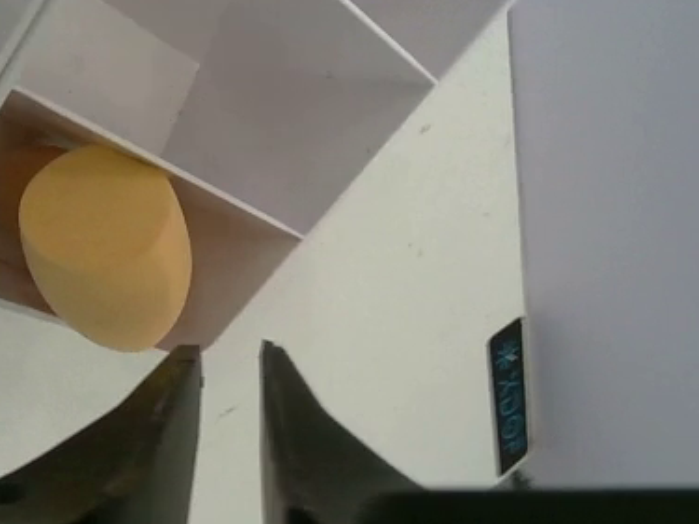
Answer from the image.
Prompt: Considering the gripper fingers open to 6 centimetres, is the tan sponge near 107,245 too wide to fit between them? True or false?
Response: false

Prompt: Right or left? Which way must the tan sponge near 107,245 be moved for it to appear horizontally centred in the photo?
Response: right

